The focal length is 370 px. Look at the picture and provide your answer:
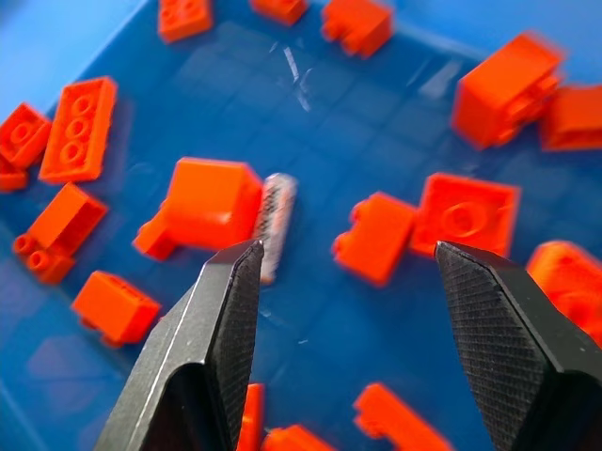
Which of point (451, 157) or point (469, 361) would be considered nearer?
point (469, 361)

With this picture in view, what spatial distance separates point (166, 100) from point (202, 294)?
165 mm

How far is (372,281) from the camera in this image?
5.56 inches

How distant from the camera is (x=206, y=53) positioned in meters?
0.209

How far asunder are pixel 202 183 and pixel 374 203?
6.9 centimetres

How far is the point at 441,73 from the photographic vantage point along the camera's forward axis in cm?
16.7

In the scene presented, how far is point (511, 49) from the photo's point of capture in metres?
0.137

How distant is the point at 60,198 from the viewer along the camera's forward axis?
0.182 m

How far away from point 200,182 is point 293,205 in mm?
41

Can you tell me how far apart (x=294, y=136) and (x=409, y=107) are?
54 mm

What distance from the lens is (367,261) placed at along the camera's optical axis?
139mm

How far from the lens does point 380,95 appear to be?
0.562ft

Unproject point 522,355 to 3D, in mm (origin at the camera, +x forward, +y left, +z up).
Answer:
(64, -40, -23)

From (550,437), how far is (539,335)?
17 millimetres

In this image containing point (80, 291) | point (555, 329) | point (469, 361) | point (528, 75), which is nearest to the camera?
point (555, 329)

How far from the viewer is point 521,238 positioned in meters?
0.135

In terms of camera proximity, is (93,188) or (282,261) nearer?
(282,261)

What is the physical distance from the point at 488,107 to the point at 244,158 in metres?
0.106

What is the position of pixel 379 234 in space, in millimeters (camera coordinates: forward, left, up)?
(140, -31, -3)

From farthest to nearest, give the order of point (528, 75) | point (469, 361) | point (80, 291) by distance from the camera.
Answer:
1. point (80, 291)
2. point (528, 75)
3. point (469, 361)

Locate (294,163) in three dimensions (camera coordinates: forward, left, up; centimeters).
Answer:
(17.1, 0.1, 2.8)

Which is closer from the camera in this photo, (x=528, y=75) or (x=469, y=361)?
(x=469, y=361)

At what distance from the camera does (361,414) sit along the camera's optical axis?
128mm
